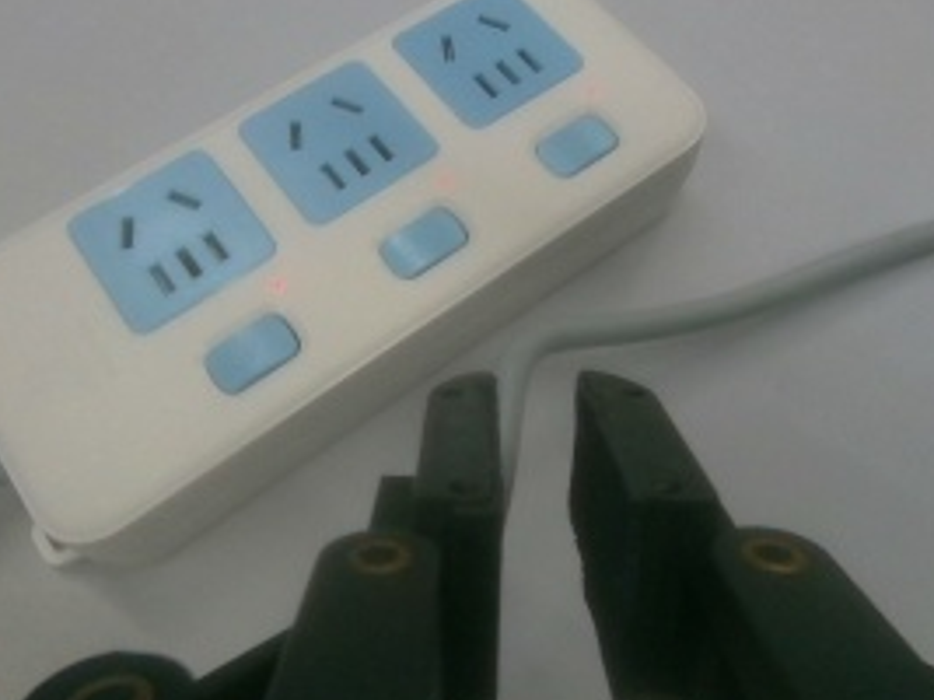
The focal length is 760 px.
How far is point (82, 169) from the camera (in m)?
0.201
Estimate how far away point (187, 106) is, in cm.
20.9
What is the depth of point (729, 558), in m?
0.070
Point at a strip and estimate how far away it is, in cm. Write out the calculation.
Location: (323, 264)
Edges: (246, 107), (408, 385)
Apparent span = √((408 − 246)² + (385 − 107)²) = 322 px
Physical span ≈ 7.3 cm
Distance from the camera = focal length × physical span ÷ apparent span = 760 × 7.3 ÷ 322 = 17.2 cm
